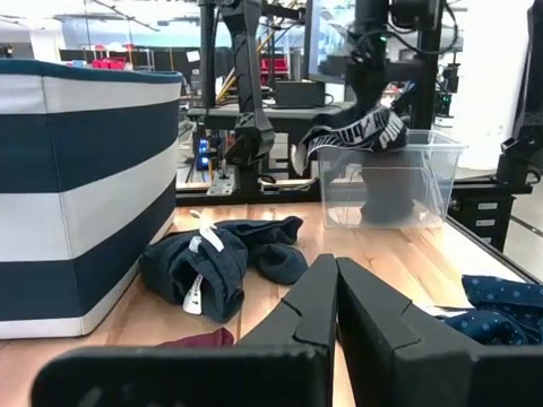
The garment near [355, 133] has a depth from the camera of 0.631 metres.
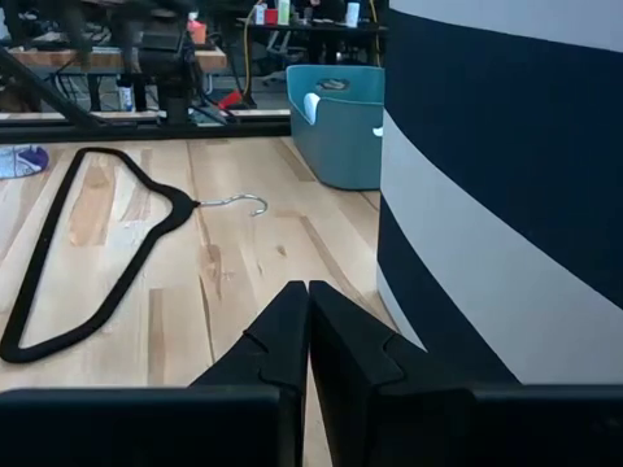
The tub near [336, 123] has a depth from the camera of 0.517 metres.
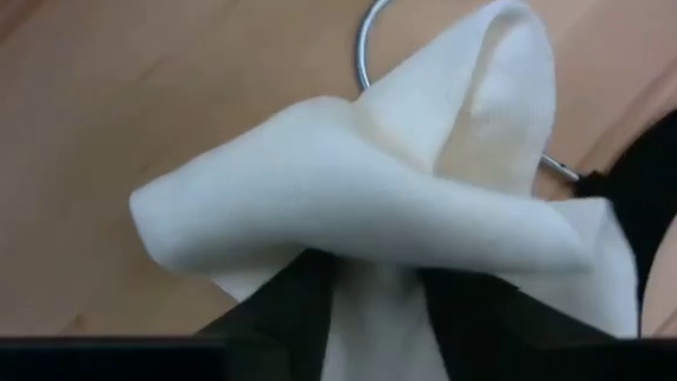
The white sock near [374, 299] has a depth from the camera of 0.105 metres.
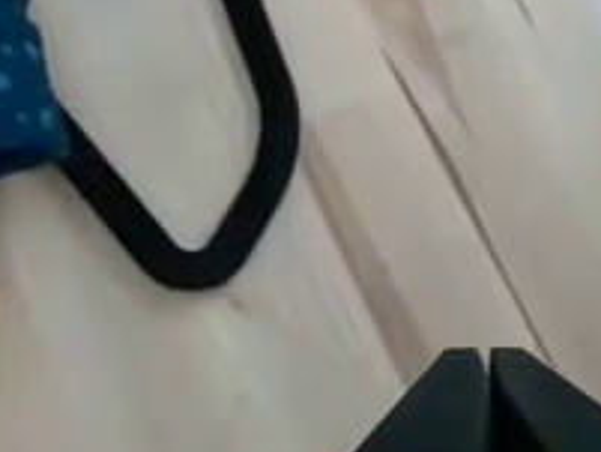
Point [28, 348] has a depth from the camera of 0.279 metres.
